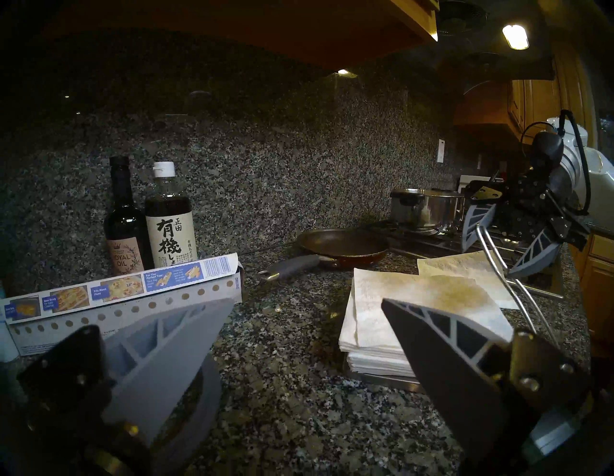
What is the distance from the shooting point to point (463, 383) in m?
0.06

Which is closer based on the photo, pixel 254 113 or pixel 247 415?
pixel 247 415

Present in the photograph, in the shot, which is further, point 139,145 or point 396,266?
point 396,266

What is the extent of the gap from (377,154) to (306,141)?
1.024ft

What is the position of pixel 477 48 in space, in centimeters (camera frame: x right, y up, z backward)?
(62.4, 69.6, -65.7)

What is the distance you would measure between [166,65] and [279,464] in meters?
0.56

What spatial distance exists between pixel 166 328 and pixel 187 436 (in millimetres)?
107

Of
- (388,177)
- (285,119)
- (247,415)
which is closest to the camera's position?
(247,415)

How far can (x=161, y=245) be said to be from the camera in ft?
1.07

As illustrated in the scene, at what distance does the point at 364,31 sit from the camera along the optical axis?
399 mm

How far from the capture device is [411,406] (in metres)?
0.18

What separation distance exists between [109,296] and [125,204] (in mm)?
160

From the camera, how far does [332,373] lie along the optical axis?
22.2cm

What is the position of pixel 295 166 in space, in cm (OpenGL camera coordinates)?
(-2.5, 18.1, -57.5)

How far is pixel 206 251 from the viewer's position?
0.48m

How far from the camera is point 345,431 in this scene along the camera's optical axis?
0.539ft

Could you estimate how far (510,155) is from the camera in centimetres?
175.7

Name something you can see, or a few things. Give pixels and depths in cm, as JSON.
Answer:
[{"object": "frying pan", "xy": [342, 248], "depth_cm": 54.6}]
